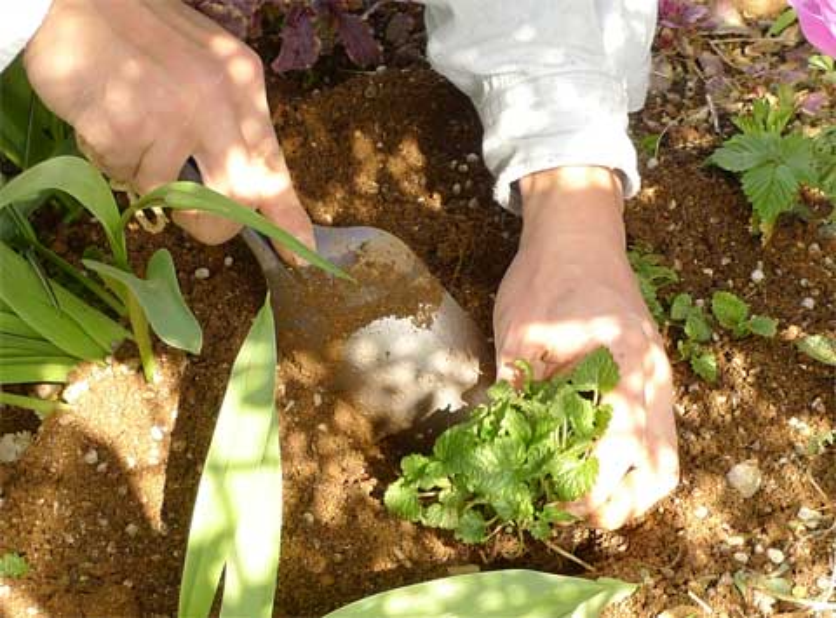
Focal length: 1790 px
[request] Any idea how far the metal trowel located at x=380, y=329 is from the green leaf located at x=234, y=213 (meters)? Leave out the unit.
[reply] 0.156
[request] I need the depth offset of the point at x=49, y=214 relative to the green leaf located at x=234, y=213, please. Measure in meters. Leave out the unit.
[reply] 0.251
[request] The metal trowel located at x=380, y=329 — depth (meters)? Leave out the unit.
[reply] 0.957
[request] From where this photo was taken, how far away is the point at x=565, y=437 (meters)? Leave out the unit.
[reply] 0.883
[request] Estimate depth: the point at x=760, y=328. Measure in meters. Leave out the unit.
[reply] 0.991
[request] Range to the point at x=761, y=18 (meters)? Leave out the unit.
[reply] 1.213
